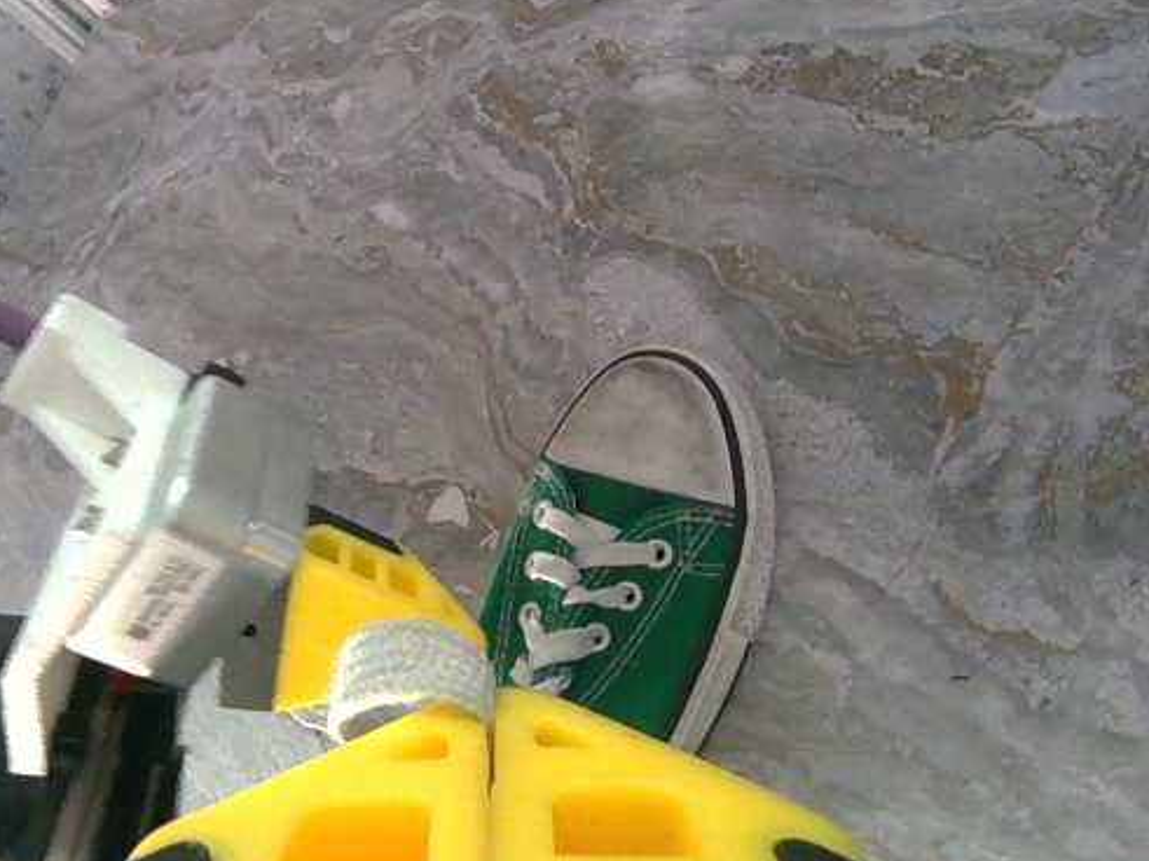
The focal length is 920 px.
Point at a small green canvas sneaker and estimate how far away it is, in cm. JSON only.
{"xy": [630, 581], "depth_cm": 29.7}
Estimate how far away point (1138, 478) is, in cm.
26.6
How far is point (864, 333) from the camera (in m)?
0.327
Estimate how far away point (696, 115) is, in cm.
40.9
